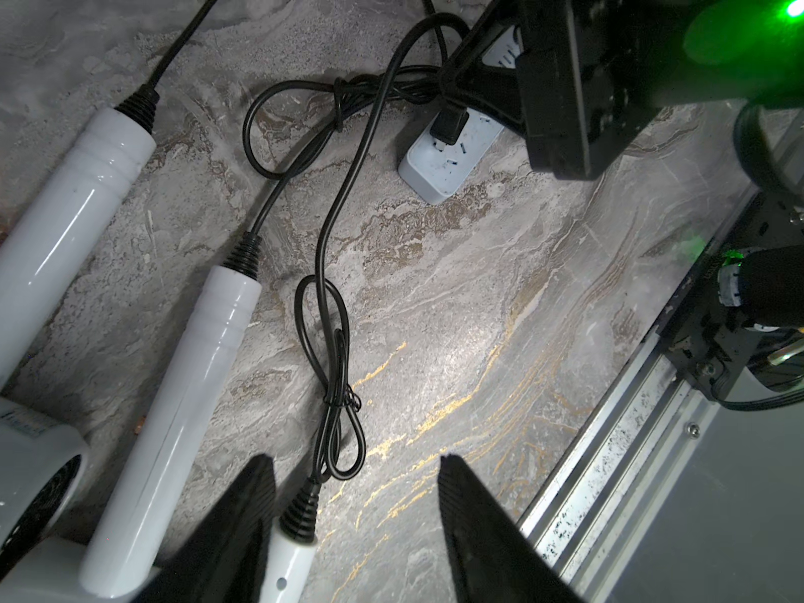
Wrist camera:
Do I correct left or right to get aligned with the white blow dryers located at [181, 417]?

left

Project the fingertip-to-white blow dryers located at [181, 417] vector onto the approach axis: how long is it, in metres? Digits only.

0.074

